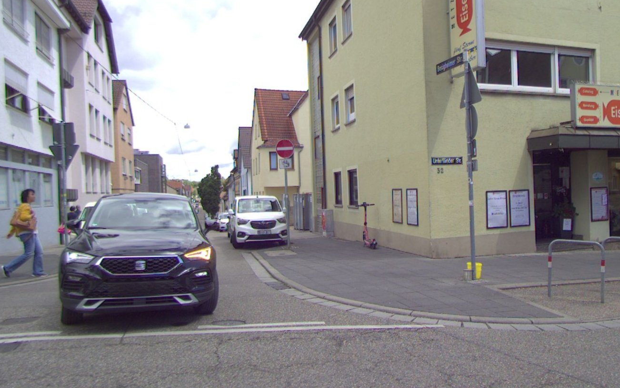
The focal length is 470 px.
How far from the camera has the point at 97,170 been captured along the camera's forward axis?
1266 inches

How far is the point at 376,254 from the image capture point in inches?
420

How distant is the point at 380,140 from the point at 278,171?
23519mm

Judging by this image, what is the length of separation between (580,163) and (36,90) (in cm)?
1986

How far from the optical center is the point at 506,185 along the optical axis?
11.4 meters

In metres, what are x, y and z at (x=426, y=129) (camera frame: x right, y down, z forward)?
(2.70, -1.42, 10.67)

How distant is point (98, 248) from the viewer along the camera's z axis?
5447 mm

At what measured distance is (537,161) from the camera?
1429 cm

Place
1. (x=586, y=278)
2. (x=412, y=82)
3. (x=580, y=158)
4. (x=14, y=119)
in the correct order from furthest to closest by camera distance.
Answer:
(x=14, y=119) → (x=580, y=158) → (x=412, y=82) → (x=586, y=278)

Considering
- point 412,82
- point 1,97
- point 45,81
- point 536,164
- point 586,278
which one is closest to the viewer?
point 586,278

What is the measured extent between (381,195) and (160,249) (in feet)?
28.9

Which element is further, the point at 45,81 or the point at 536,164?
the point at 45,81

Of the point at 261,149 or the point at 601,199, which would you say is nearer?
the point at 601,199

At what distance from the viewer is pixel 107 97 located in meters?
33.8

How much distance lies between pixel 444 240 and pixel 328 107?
9.20 metres

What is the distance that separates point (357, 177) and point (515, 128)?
5401mm

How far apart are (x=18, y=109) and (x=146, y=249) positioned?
14.8m

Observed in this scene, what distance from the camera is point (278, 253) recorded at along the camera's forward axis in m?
12.1

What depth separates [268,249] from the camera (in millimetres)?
13182

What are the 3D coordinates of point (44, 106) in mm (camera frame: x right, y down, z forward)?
(-11467, -3641, 20991)

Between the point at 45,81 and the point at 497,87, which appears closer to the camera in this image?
the point at 497,87

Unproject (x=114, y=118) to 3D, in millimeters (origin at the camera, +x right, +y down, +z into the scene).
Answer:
(-15461, -5753, 38173)

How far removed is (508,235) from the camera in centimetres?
1138
